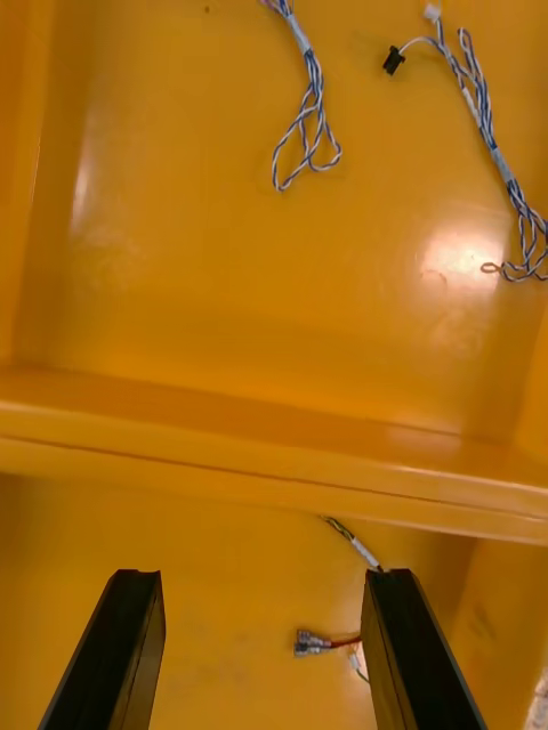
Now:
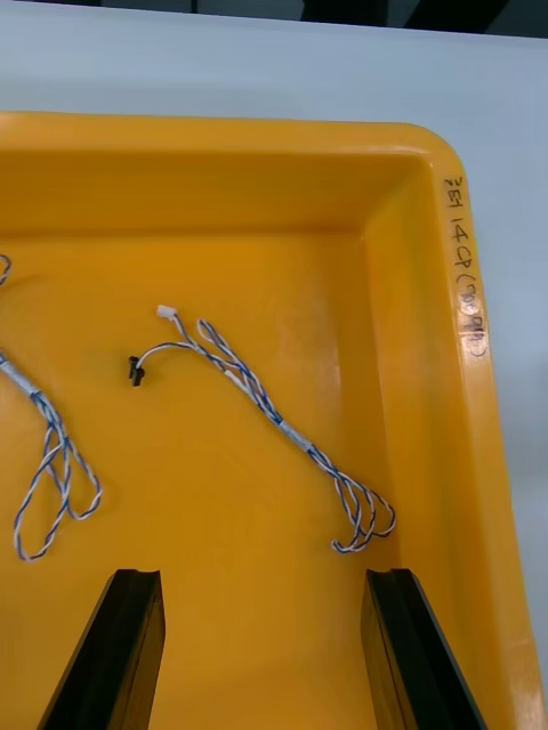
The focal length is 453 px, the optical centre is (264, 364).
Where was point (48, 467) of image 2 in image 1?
[300, 122]
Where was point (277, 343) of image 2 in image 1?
[515, 78]
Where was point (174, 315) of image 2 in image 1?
[438, 18]
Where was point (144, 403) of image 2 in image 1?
[389, 95]
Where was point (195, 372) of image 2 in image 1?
[438, 81]
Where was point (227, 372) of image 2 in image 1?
[465, 90]
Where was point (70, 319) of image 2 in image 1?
out of view
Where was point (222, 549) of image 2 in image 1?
[414, 239]
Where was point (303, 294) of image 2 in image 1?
out of view
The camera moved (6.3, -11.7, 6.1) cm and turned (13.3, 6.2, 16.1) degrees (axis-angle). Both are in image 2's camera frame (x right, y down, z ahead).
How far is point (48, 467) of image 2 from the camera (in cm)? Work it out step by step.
In image 1: (300, 122)
Lens distortion: small
Without the rotation = (300, 122) rotated by (-13.3, -6.2, -16.1) degrees = (201, 248)
Disparity in y = 248 - 467 = -219 px
Pixels from centre = 248 - 364 = -116 px
Depth = (focal length * move down - pixels from centre * move ahead) / disparity = (453 * (-11.7) - (-116) * 6.1) / (-219) = (-5300.1 - (-707.6)) / (-219) = -4592.5 / (-219) = 21.0 cm
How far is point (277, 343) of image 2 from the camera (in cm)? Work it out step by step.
In image 1: (515, 78)
Lens distortion: too large to triangulate
Estimated depth ~ 23.6 cm
